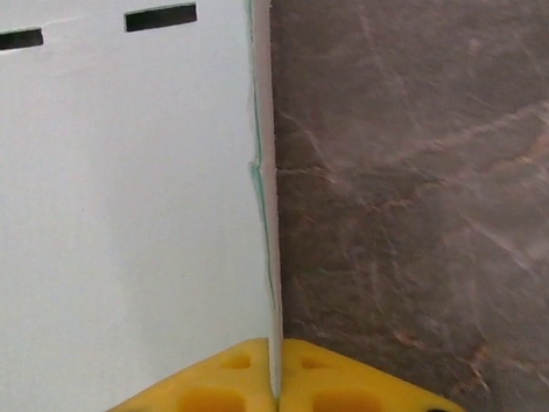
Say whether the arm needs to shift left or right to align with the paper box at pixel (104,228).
Left
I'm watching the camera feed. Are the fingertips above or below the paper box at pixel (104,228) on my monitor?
Below
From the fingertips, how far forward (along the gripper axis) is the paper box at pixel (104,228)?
3.4 cm
